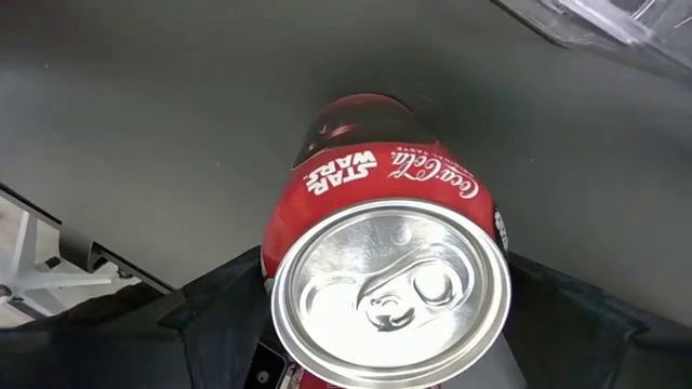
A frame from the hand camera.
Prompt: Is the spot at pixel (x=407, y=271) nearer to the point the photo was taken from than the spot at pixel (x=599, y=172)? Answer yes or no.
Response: Yes.

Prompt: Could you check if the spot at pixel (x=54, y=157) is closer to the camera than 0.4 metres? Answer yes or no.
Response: Yes.

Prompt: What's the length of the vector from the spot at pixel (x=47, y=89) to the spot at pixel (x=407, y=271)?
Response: 0.260 metres.

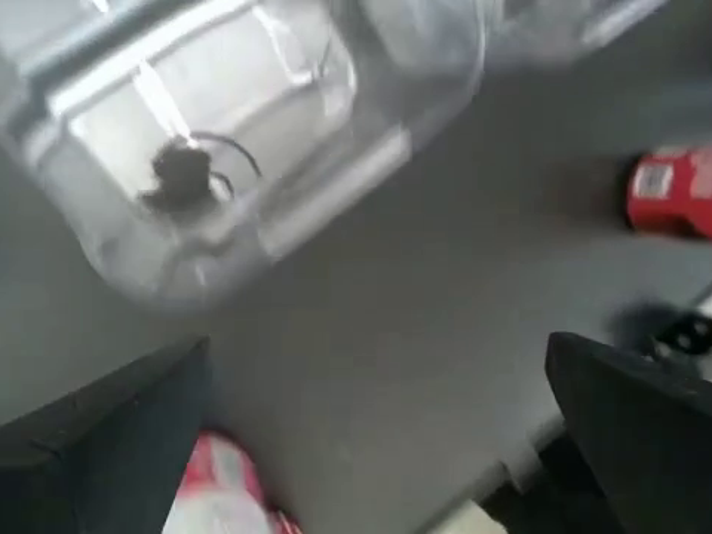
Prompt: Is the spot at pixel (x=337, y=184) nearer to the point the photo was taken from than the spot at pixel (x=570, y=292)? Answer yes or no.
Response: Yes.

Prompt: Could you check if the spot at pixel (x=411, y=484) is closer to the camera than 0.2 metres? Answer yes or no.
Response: No.

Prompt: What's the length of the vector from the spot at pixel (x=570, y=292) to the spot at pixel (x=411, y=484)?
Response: 0.178 metres.

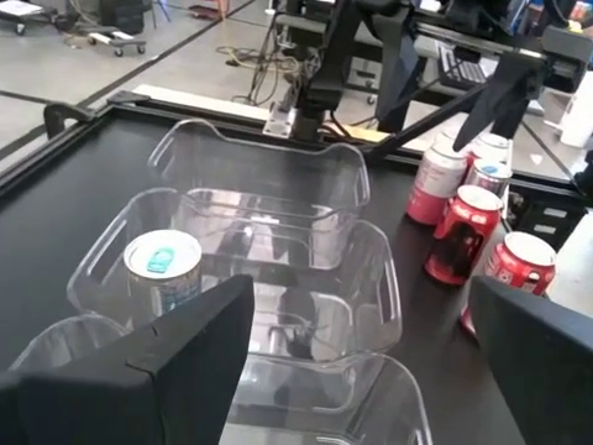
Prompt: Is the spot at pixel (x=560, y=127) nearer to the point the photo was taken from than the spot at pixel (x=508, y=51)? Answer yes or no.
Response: No.

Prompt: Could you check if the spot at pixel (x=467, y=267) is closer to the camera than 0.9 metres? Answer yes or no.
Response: Yes.

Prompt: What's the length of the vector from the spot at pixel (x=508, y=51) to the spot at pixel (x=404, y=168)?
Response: 0.505 metres.

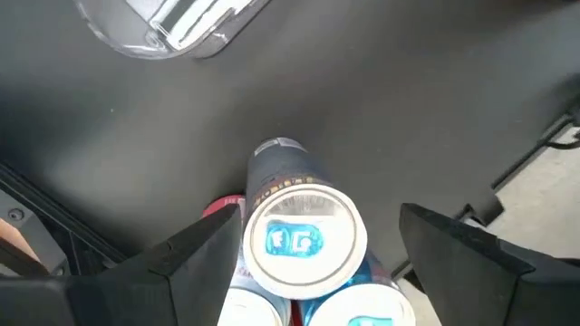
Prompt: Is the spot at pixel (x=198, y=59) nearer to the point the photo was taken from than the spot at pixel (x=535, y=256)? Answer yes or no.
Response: No.

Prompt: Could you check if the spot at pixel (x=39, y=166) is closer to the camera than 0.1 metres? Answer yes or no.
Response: No.

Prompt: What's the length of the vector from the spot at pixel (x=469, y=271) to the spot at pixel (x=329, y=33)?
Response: 0.199 metres.

